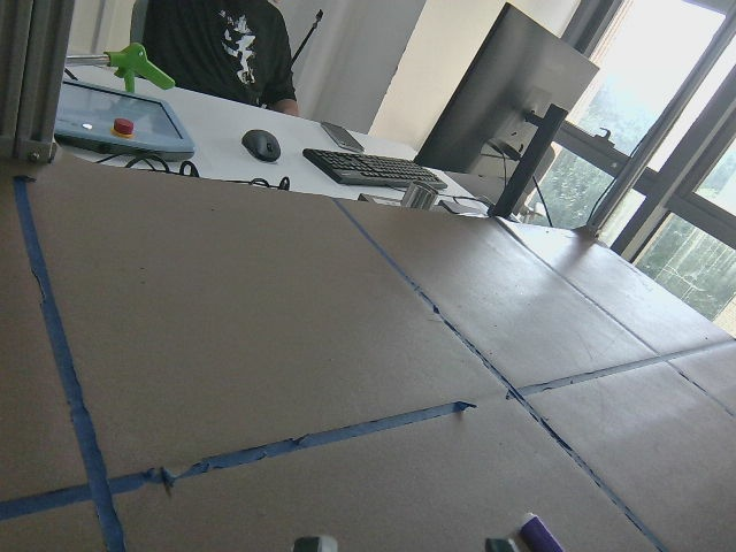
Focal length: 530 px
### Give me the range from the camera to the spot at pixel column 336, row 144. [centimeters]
roughly 142.1 cm

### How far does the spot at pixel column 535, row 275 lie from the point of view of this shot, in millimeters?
roughly 900 mm

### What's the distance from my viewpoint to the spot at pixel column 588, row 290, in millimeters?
roughly 956 mm

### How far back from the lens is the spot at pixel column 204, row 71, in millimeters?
roughly 1576 mm

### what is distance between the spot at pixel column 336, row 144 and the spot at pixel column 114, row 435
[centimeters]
roughly 119.1 cm

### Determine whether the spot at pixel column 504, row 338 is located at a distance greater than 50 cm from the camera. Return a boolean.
true

